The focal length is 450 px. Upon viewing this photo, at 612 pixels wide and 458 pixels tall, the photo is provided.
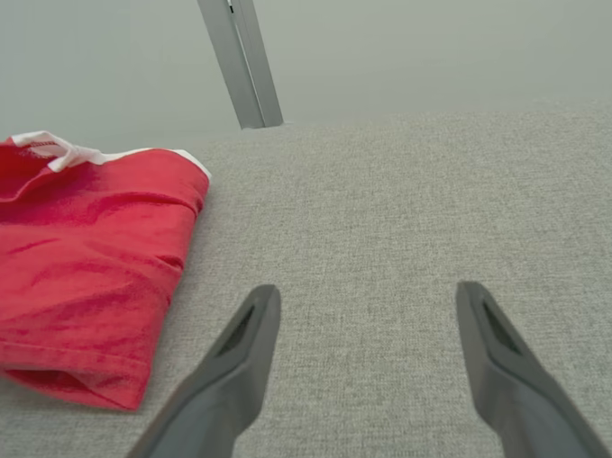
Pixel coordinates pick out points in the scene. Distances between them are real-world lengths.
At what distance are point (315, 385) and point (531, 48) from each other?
62.0cm

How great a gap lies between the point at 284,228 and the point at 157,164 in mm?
85

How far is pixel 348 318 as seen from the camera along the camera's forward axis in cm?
19.4

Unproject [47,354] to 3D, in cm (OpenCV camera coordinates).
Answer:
(-9.2, 4.5, 16.3)

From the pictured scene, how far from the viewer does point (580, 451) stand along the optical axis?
0.196ft

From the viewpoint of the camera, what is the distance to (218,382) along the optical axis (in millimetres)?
79

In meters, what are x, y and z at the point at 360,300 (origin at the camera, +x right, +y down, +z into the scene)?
(0.025, 0.033, 0.201)

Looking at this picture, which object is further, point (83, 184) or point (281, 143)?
point (281, 143)

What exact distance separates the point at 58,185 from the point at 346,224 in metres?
0.151

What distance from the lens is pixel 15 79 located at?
2.479 ft

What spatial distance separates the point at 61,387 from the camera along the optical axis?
177 mm

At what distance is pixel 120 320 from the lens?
17.9 centimetres

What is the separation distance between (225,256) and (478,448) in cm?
15.9

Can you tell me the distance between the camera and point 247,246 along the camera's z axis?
250 millimetres

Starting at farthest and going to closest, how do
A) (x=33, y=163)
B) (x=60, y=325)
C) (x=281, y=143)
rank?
1. (x=281, y=143)
2. (x=33, y=163)
3. (x=60, y=325)

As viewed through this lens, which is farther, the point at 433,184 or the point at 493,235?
the point at 433,184

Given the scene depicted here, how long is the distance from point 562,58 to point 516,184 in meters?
0.480

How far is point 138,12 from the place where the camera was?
0.665 metres

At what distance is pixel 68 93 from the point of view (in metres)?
0.756

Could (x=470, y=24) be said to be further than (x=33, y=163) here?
Yes

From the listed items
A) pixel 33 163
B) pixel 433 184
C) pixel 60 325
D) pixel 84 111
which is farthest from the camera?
pixel 84 111

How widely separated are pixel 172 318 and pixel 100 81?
637mm

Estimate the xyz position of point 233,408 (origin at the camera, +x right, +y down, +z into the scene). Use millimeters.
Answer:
(-13, 32, 79)
